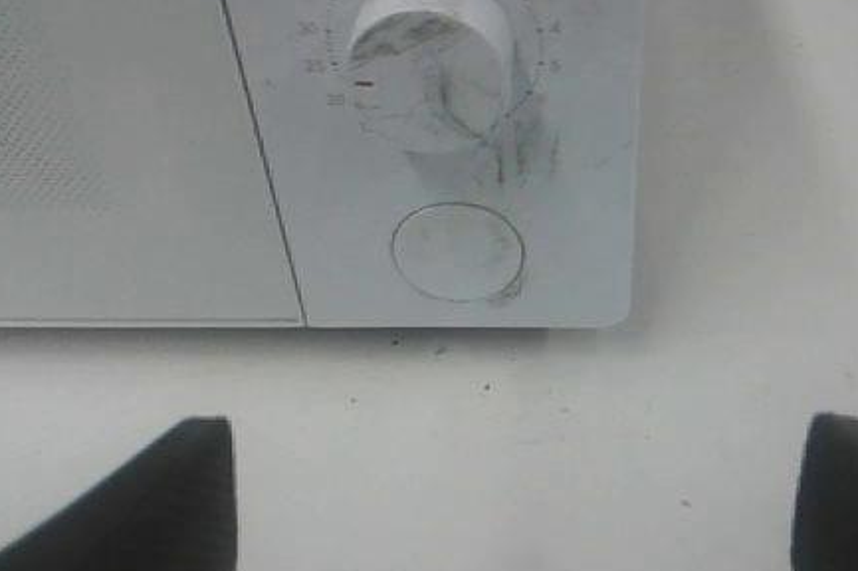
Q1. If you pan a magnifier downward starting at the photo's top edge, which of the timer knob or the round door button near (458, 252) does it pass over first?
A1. the timer knob

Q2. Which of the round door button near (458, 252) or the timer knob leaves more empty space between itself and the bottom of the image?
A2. the timer knob

